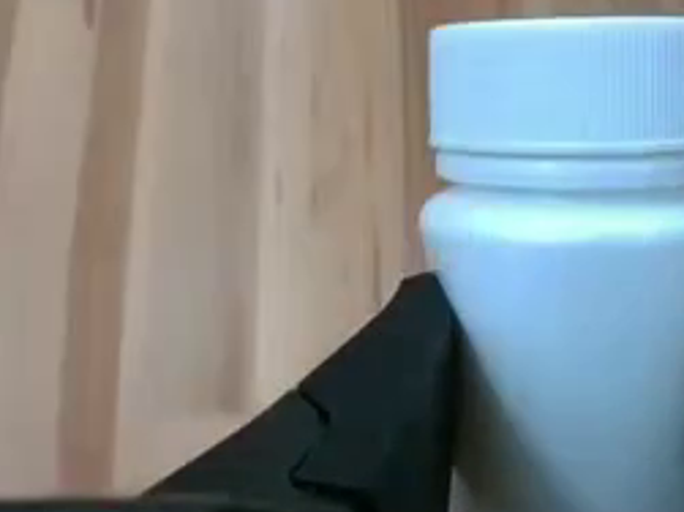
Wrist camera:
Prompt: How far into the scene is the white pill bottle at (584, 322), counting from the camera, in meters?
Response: about 0.087m

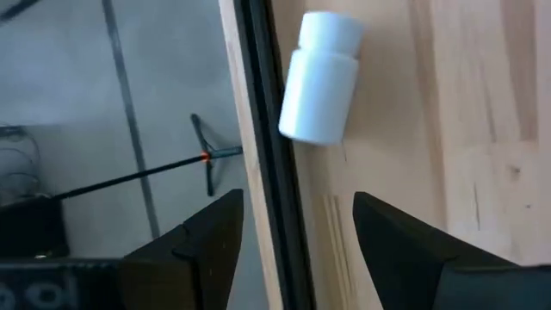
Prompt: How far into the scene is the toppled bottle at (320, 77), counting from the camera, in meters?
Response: about 0.153m

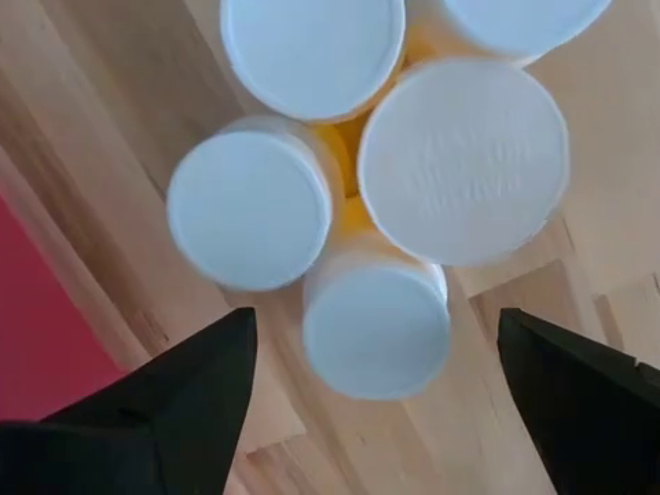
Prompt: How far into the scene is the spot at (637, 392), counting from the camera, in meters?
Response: about 0.063m

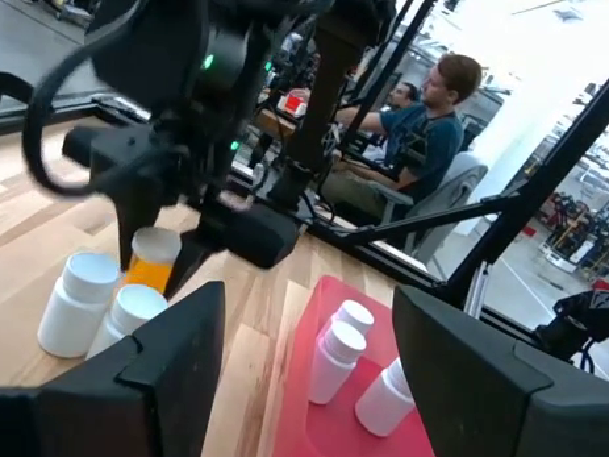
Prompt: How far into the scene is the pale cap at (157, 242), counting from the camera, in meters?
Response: about 0.324m

